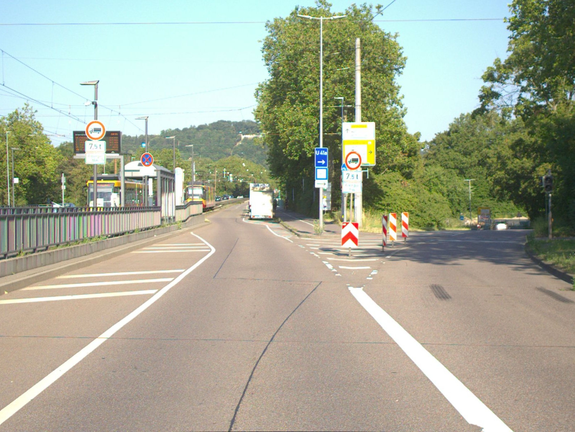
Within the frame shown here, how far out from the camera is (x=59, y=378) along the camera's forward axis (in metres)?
10.9

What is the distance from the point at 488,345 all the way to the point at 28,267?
38.8 ft

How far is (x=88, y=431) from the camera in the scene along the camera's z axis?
836 centimetres

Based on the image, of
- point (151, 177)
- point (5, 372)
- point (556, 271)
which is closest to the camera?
point (5, 372)

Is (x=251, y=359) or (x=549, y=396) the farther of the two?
(x=251, y=359)

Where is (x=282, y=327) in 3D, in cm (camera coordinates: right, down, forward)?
(-7, 141, 1579)

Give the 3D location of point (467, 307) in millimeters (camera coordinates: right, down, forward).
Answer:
(2898, 1453, 19835)

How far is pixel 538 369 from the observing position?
1200 centimetres

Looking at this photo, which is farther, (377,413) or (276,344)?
(276,344)

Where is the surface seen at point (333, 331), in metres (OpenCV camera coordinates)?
(0.57, 1.42, 15.30)

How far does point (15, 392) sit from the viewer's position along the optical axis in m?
10.1

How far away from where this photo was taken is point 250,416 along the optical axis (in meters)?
9.05

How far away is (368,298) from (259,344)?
304 inches

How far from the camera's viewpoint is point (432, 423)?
884 cm

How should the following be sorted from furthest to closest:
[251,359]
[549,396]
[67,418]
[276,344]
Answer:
[276,344] → [251,359] → [549,396] → [67,418]

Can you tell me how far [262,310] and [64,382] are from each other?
25.7 ft

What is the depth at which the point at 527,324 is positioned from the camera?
17.0 meters

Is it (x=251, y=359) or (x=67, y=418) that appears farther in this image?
(x=251, y=359)

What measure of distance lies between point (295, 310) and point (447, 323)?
2.57 m

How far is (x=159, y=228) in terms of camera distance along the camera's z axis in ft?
166

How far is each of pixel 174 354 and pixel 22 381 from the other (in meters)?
2.34

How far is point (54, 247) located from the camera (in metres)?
26.7

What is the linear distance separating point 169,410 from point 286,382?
1.91 meters
